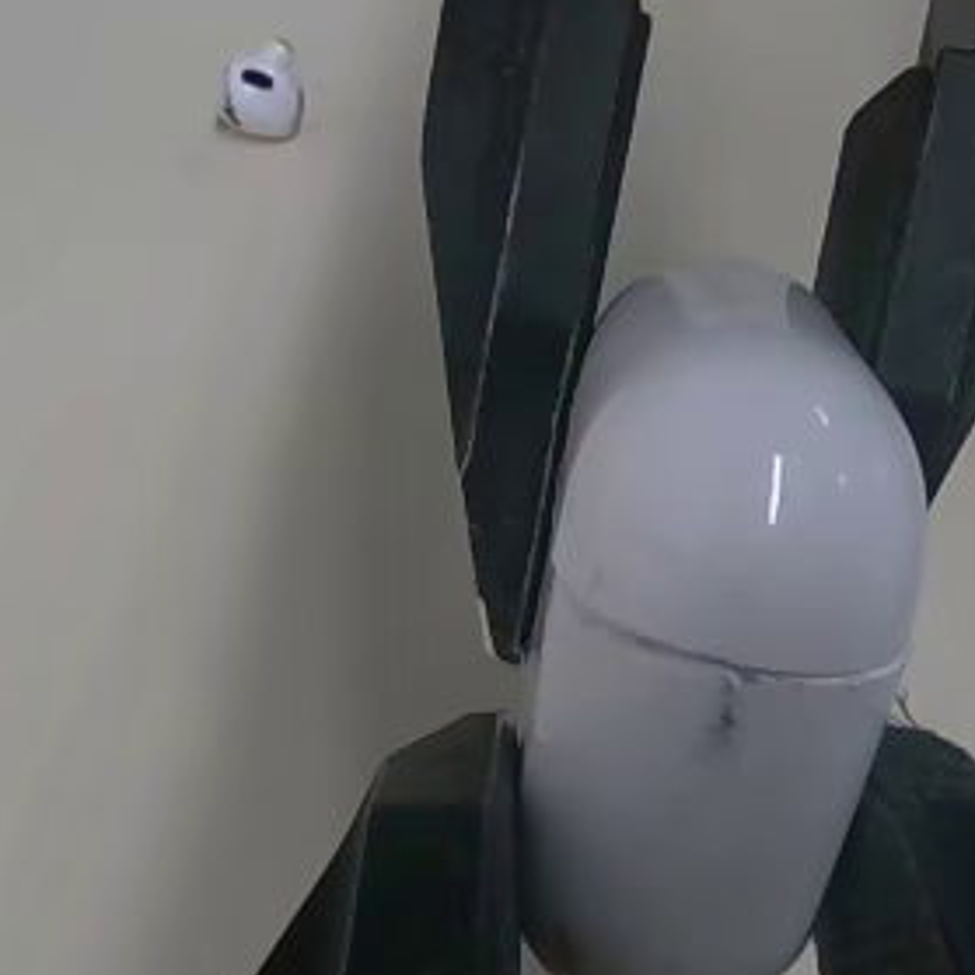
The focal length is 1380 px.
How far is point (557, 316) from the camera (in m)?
0.097
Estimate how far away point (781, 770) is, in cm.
7.1
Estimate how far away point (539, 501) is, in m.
0.098
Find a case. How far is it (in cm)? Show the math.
Position in the image: (707, 641)
Endpoints: (542, 614), (895, 685)
Apparent size = √((895 − 542)² + (685 − 614)²) = 360 px
True size ≈ 1.9 cm
Distance = focal length × true size / apparent size = 1380 × 1.9 / 360 = 7.3 cm
